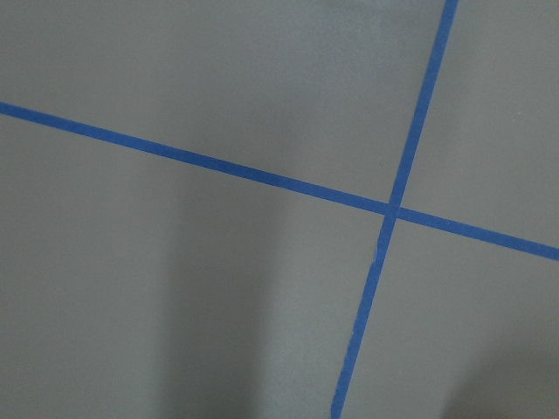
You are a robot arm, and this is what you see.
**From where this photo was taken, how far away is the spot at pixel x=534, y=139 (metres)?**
0.33 meters.

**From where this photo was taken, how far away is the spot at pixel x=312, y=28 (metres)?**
0.34 meters.

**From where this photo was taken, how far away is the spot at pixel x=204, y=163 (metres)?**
0.35 meters.

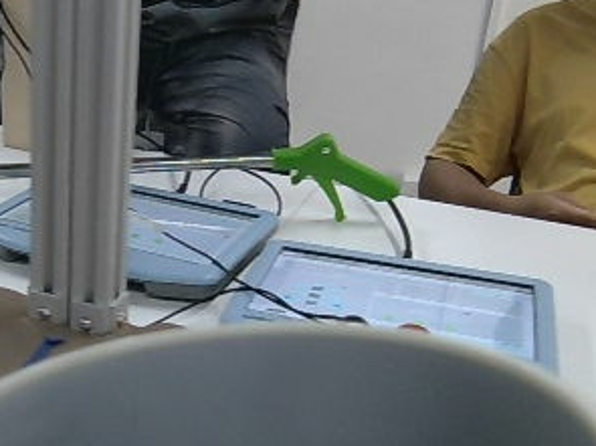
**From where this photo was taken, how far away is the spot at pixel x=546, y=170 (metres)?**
1.47 meters.

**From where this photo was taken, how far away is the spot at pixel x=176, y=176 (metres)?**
1.23 meters.

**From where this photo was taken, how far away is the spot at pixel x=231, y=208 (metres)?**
1.10 meters.

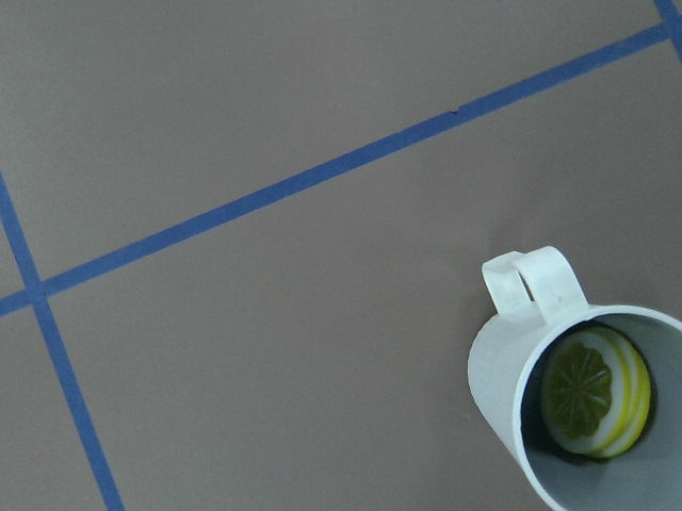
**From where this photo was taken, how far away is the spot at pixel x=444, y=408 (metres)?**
0.28 meters.

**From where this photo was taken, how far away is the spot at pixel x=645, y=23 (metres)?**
0.28 meters.

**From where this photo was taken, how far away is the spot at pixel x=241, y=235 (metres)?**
0.29 meters.

